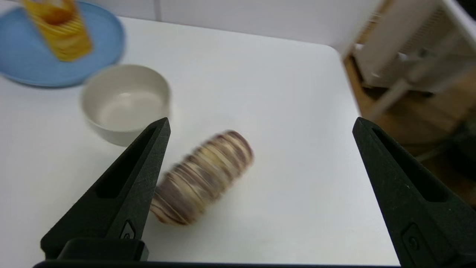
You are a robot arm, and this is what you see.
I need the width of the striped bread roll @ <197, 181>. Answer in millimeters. 66 millimeters.
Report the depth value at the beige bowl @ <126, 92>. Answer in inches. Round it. 15 inches.
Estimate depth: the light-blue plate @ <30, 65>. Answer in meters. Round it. 0.38 meters.
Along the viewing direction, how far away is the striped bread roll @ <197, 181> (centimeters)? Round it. 29 centimeters.
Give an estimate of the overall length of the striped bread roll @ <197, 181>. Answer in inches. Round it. 6 inches.
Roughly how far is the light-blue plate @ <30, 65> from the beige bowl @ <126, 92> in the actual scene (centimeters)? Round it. 16 centimeters.
